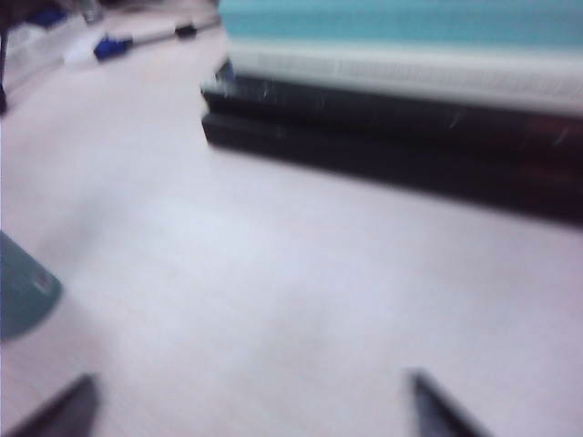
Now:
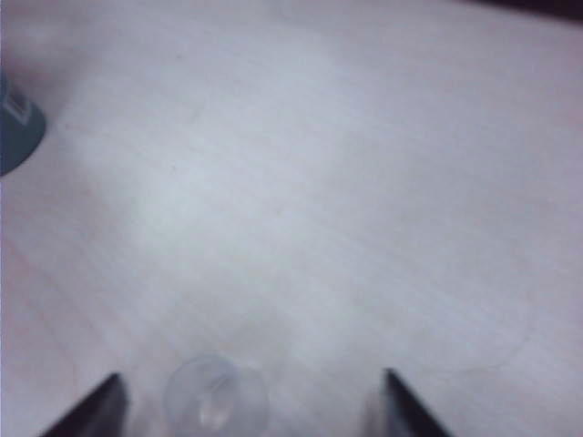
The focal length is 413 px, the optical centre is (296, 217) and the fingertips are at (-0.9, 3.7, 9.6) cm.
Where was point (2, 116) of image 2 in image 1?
[32, 293]
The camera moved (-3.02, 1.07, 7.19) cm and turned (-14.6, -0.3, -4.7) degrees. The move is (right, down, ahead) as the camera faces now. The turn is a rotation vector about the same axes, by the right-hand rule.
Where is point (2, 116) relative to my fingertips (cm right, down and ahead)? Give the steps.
Same point in image 1: (32, 293)
Lens distortion: small
Without the rotation = (32, 293) rotated by (14.6, 0.3, 4.7) degrees = (36, 165)
Parallax in y = 165 − 116 = 49 px
Pixels from centre = 165 − 217 = -52 px
Depth = (focal length × move down − pixels from centre × move ahead) ÷ parallax = (413 × 1.07 − (-52) × 7.19) ÷ 49 = (441.91 − (-373.88)) ÷ 49 = 815.79 ÷ 49 = 16.6 cm
Right of the camera = (x − centre x) × depth ÷ focal length = (2 − 296) × 16.6 ÷ 413 = -11.8 cm
Down from the camera = (y − centre y) × depth ÷ focal length = (116 − 217) × 16.6 ÷ 413 = -4.1 cm
Offset = (right, down, depth) − fingertips = (-11.8, -4.1, 16.6) − (-0.9, 3.7, 9.6) = (-10.9, -7.8, 7.0) cm
Would the fingertips close on that exact spot? no
